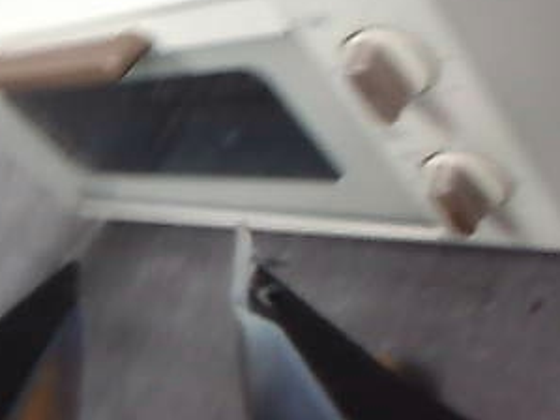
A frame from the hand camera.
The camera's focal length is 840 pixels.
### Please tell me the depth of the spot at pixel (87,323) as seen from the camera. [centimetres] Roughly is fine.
It's 58 cm away.

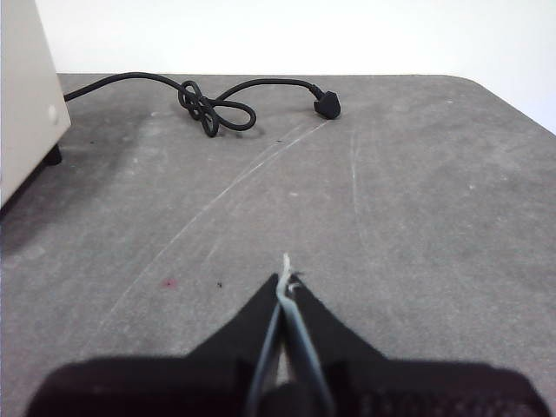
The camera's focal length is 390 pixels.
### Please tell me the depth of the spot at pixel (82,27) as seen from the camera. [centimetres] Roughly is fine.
It's 66 cm away.

